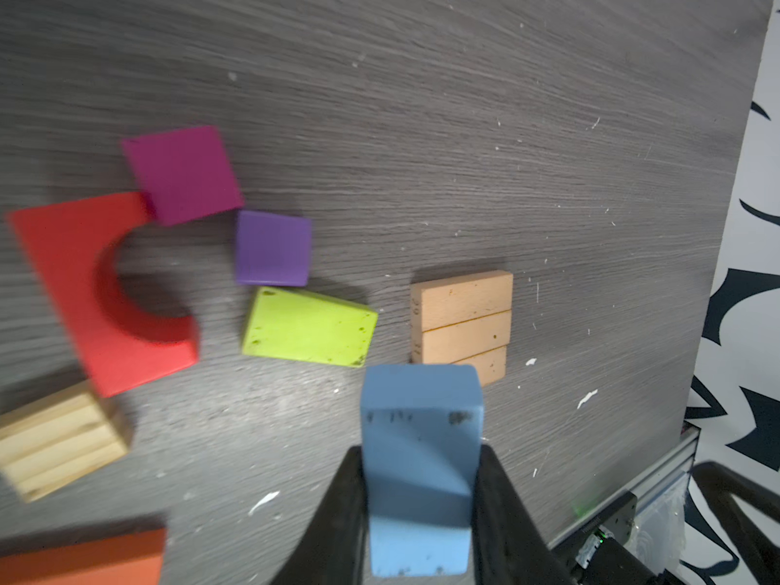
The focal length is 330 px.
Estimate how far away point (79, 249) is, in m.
0.101
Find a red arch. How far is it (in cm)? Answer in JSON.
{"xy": [99, 289], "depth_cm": 10.8}
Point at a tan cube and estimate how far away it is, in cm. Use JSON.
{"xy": [53, 440], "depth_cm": 11.8}
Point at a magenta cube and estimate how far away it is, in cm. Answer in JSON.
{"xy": [182, 172], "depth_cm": 12.1}
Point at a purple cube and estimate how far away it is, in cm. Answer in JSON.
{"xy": [272, 247], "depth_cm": 14.2}
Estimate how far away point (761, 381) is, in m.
0.483
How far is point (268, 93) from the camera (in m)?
0.144
